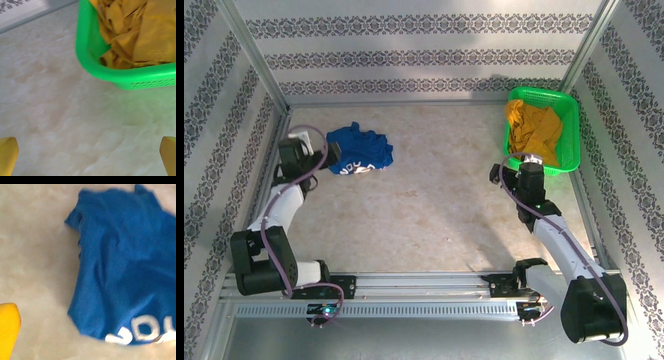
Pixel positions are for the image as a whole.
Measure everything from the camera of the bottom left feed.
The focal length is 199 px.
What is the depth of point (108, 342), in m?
0.223
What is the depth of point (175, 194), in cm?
37.7
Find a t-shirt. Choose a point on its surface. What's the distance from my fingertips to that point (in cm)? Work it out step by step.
Where the fingertips would meet: at (118, 315), depth ≈ 9.4 cm
T-shirt: at (150, 266), depth ≈ 22.7 cm
Ahead = object depth - fingertip depth = 22.7 - 9.4 = 13.3 cm
Right of the fingertips ≈ 3.8 cm
Down from the fingertips ≈ -0.7 cm
Distance = √(ahead² + right² + down²) = √(13.3² + 3.8² + (-0.7)²) = 13.8 cm
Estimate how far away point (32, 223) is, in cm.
26.5
